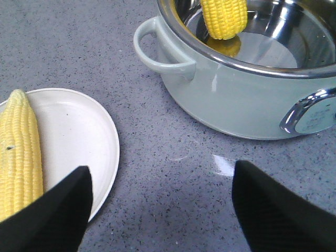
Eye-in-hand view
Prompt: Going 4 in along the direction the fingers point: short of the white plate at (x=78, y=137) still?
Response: yes

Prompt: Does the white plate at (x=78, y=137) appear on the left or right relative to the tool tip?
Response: left

